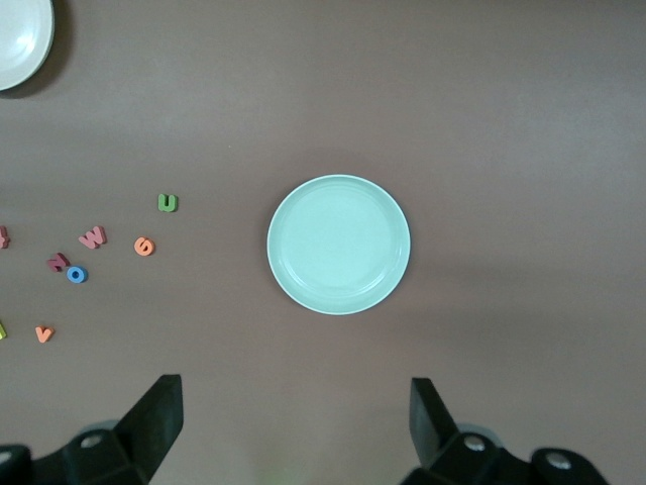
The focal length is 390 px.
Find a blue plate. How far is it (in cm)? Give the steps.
Position in the image: (339, 236)
Endpoints: (267, 245), (409, 245)
Size in pixels = 409 - 267 = 142 px
Real size ≈ 19.7 cm
Distance from the camera = focal length * real size / size in pixels = 390 * 19.7 / 142 = 54.1 cm
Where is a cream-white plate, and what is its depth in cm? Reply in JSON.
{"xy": [25, 19], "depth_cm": 50.0}
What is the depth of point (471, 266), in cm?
57.1
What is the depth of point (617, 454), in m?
0.63
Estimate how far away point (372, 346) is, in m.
0.60
